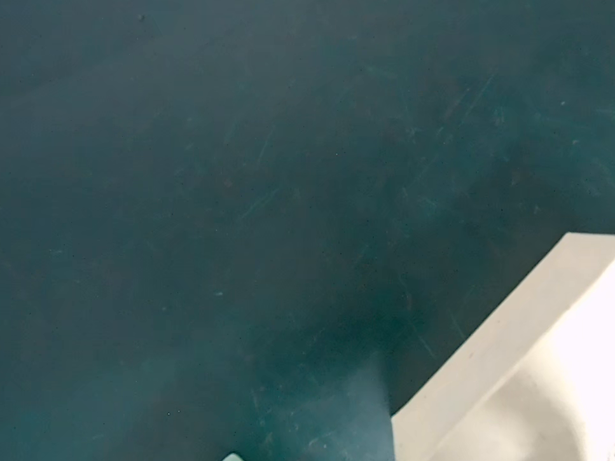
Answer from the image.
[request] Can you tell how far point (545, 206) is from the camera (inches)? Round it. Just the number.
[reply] 5
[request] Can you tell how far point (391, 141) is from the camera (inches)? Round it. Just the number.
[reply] 5
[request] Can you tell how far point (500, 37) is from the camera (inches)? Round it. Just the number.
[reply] 5
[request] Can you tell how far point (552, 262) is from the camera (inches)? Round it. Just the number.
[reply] 4
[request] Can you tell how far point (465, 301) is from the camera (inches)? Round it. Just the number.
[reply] 5
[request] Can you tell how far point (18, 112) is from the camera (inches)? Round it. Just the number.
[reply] 6
